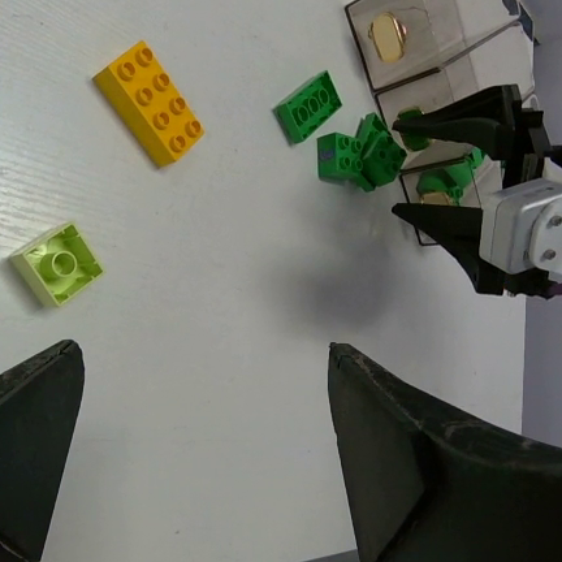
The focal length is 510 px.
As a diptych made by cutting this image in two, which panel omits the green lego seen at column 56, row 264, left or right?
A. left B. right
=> B
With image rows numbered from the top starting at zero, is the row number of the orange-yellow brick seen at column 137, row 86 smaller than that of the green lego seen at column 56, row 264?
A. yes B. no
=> A
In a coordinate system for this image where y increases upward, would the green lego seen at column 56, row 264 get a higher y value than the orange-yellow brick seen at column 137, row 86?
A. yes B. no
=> B
